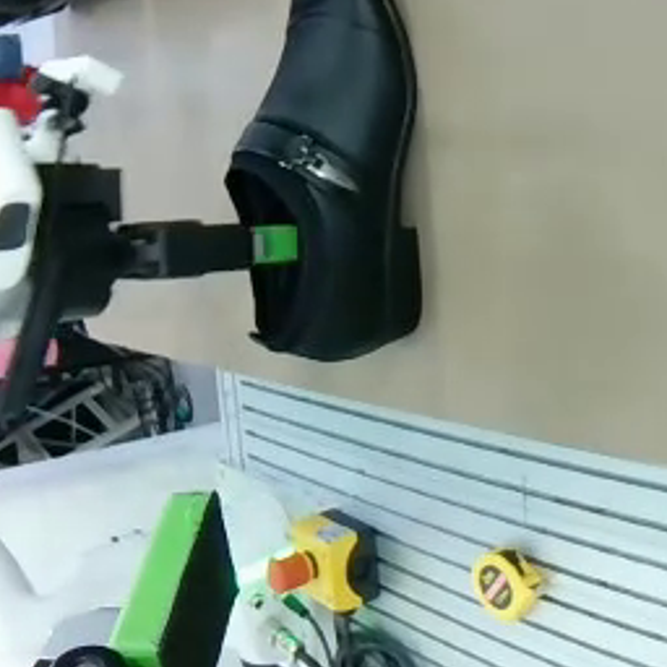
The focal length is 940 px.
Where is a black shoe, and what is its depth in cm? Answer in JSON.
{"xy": [321, 149], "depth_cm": 54.7}
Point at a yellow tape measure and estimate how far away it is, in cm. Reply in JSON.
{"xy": [506, 579], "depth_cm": 73.9}
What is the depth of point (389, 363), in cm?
62.2
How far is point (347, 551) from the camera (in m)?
0.89
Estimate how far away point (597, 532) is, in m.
0.69
